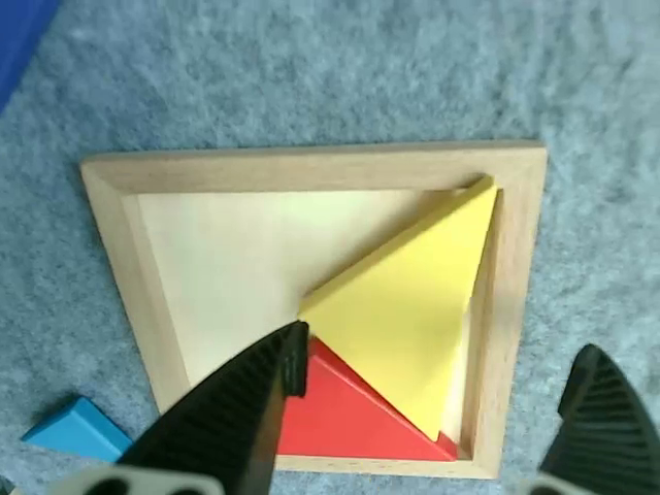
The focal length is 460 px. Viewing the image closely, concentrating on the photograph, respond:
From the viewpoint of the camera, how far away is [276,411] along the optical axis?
0.101 meters

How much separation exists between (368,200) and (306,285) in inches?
1.41

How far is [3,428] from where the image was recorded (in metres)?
0.194

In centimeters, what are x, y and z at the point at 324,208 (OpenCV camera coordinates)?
(-0.5, -1.1, 13.2)

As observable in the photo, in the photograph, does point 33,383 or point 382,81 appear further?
point 33,383

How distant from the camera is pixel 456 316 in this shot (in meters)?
0.138

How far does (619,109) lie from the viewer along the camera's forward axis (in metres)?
0.116

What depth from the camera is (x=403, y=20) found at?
4.37 inches

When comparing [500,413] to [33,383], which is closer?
[500,413]

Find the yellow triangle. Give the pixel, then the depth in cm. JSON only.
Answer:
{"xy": [413, 309], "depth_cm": 13.7}

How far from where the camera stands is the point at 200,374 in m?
0.167

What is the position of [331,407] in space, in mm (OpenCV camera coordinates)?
(-3, 55, 161)

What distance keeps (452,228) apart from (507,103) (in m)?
0.034

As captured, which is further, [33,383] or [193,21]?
[33,383]

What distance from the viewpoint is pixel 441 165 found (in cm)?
11.7

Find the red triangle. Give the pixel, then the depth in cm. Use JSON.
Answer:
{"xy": [351, 413], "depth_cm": 16.2}

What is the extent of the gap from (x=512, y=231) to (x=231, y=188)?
0.077m

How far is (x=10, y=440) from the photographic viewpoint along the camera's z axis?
0.198m
